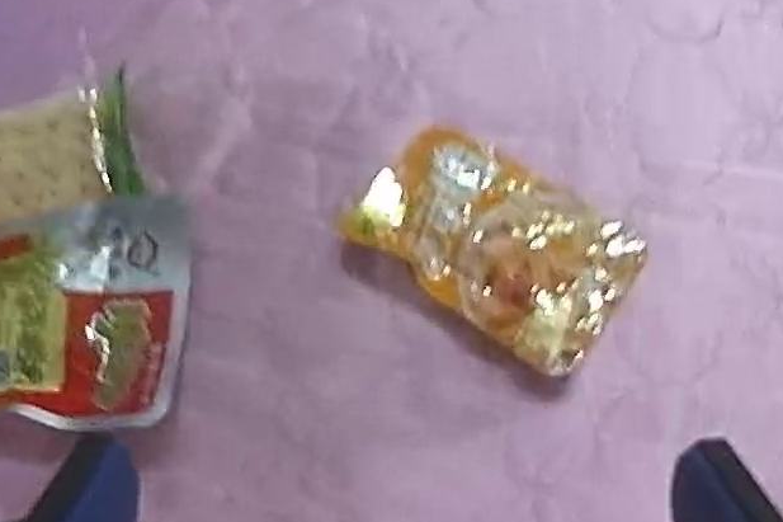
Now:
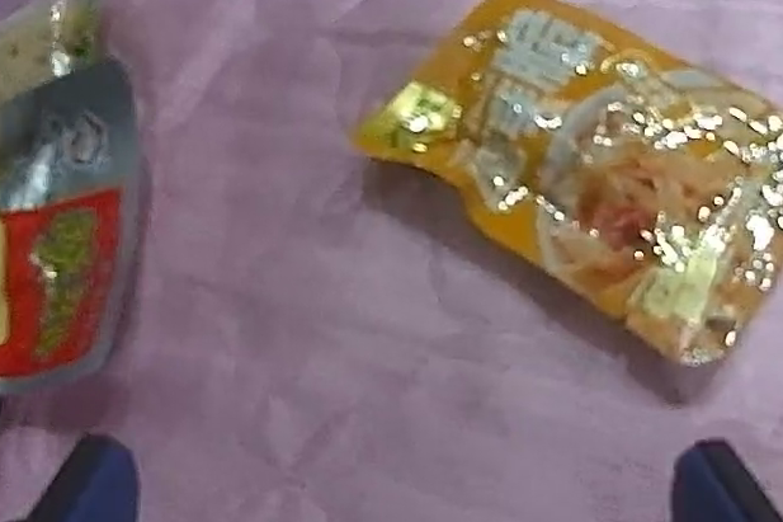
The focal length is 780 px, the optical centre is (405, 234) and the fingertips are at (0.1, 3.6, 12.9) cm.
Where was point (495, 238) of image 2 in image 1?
[434, 296]
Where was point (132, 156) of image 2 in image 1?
[183, 267]
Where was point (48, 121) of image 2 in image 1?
[110, 227]
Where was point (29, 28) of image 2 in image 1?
[66, 110]
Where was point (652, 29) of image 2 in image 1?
[532, 163]
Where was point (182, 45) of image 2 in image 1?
[193, 136]
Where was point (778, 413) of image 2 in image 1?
[605, 406]
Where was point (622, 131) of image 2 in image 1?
[511, 233]
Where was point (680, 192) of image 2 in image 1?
[547, 273]
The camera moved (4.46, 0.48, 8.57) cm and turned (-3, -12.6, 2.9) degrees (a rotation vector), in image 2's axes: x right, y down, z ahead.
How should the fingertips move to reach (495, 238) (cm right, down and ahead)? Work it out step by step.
Same point in image 1: (434, 296)
Lens distortion: small
With the camera's turn undone = (434, 296) rotated by (3, 12.6, -2.9) degrees = (612, 250)
Shift in x = 612 - 495 = 117 px
Pixels from centre = 612 - 405 = 207 px
Depth = (focal length × move right - pixels from centre × move ahead) / shift = (780 × 4.46 - 207 × 8.57) / 117 = (3478.8 - 1773.99) / 117 = 1704.81 / 117 = 14.6 cm
Right of the camera = (x - centre x) × depth / focal length = (495 - 405) × 14.6 / 780 = 1.7 cm
Down from the camera = (y - centre y) × depth / focal length = (238 - 234) × 14.6 / 780 = 0.1 cm
Offset = (right, down, depth) - fingertips = (1.7, 0.1, 14.6) - (0.1, 3.6, 12.9) = (1.6, -3.5, 1.7) cm
If I closed now, would that point be between the fingertips? no
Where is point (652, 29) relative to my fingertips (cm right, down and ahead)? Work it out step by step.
Same point in image 1: (532, 163)
Lens distortion: too large to triangulate
Estimated depth ≈ 16.8 cm
Right of the camera ≈ 5.7 cm
Down from the camera ≈ -4.7 cm
Offset = (right, down, depth) - fingertips = (5.7, -4.7, 16.8) - (0.1, 3.6, 12.9) = (5.6, -8.3, 3.9) cm
If I closed now, would that point be between the fingertips? no
